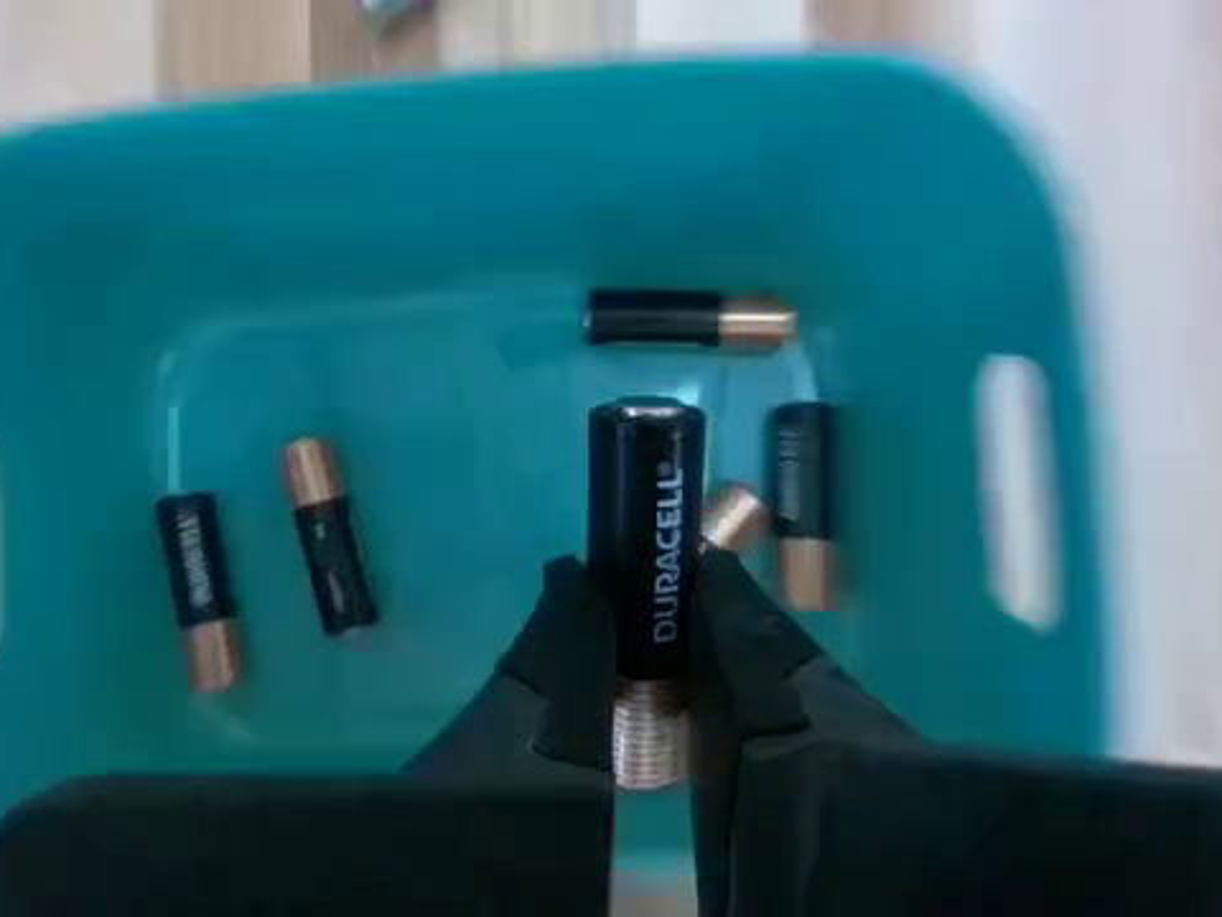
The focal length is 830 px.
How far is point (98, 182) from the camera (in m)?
0.15
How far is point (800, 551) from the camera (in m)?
0.19
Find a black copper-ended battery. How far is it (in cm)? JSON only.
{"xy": [347, 607], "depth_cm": 20.0}
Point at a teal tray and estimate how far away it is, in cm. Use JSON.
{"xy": [199, 281], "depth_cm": 19.2}
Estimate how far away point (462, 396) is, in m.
0.21
